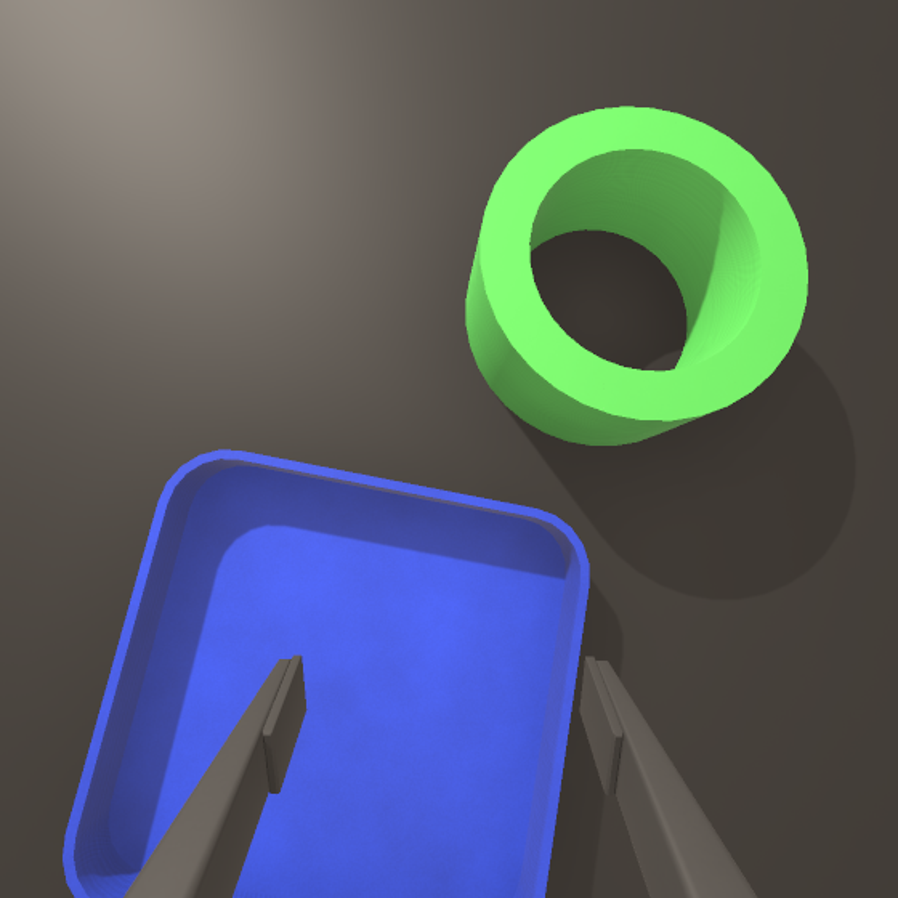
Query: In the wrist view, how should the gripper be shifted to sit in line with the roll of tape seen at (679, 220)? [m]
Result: Roughly 0.088 m right and 0.107 m up.
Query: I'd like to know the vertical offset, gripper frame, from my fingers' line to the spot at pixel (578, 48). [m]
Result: Target offset 0.182 m up.
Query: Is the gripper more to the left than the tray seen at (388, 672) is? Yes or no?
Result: No.
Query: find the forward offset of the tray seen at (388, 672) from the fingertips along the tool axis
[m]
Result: 0.058 m or so.
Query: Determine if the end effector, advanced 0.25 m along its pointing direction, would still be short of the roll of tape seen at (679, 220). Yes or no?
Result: No.
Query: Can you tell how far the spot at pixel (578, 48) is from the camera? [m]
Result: Estimated at 0.239 m.
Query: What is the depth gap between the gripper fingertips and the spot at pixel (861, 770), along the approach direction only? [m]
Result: Close to 0.053 m.
